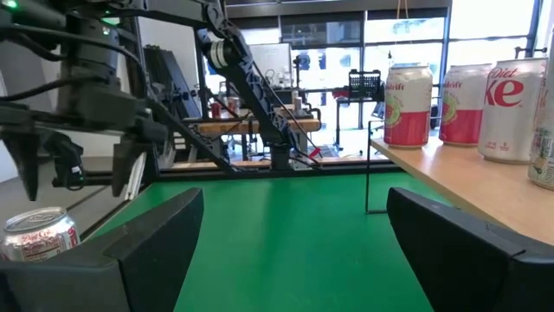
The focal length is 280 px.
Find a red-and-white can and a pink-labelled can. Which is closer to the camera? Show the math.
Red-and-white can: pixel (514, 82), depth ≈ 32.1 cm
Pink-labelled can: pixel (409, 87), depth ≈ 41.2 cm
Depths: 32.1 < 41.2
Closer: red-and-white can
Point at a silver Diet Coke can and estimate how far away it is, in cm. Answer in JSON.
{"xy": [39, 230], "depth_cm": 30.3}
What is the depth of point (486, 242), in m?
0.06
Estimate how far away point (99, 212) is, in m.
0.67
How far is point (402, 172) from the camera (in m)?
0.81
